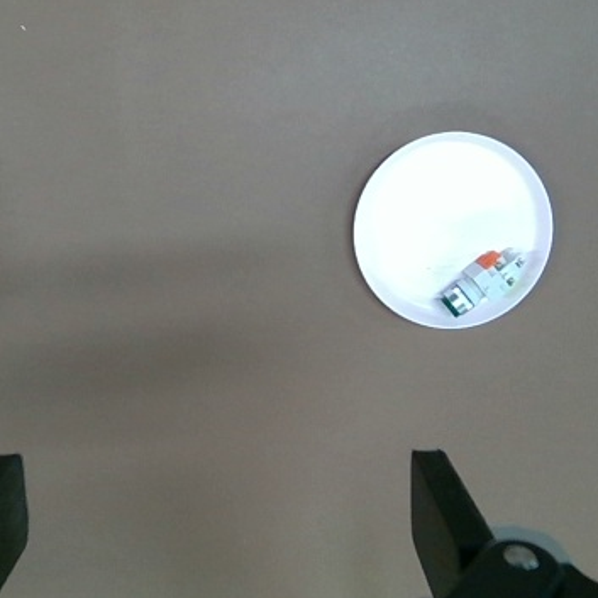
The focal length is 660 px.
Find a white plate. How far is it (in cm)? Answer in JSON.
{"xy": [454, 197], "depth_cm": 61.7}
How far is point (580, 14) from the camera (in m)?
0.60
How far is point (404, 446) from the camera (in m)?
0.65
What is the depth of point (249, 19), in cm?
60.9
